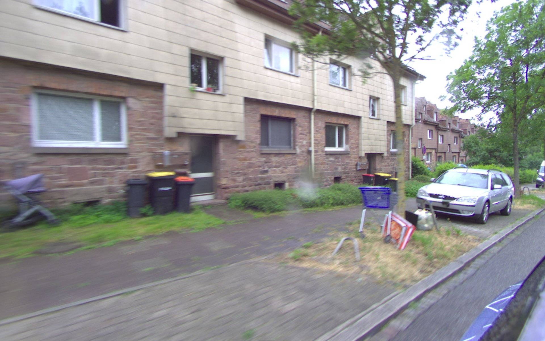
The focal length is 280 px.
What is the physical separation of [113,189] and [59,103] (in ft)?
6.99

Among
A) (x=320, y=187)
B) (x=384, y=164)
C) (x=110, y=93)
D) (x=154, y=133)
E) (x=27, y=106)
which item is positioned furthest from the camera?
(x=384, y=164)

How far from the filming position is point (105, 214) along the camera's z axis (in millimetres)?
6249

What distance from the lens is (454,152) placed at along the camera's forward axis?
126ft

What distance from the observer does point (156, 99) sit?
7.39m

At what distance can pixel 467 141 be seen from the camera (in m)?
34.2

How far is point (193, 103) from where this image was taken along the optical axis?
25.8 ft

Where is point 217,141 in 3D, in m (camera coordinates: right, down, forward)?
(-1.61, -0.77, 8.82)

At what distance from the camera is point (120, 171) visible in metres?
6.84

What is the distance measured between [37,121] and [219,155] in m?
4.42

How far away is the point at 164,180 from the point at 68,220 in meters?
2.05

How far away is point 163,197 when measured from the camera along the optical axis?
6.84 metres

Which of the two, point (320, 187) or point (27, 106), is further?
point (320, 187)

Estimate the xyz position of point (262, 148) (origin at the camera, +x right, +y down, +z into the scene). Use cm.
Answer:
(-22, -65, 1003)

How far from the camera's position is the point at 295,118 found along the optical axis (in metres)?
10.9

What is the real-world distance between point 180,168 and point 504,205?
10.3 metres

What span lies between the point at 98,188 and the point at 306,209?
554 cm

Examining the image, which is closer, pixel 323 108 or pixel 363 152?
pixel 323 108

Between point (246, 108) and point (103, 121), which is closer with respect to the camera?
point (103, 121)

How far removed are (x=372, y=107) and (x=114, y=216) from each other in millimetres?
12781

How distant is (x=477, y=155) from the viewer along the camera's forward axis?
3384 centimetres

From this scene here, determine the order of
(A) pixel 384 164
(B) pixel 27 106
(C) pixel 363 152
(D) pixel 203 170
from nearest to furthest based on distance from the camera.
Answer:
(B) pixel 27 106 < (D) pixel 203 170 < (C) pixel 363 152 < (A) pixel 384 164

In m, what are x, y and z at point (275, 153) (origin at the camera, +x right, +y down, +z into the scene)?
(0.24, -0.47, 10.16)
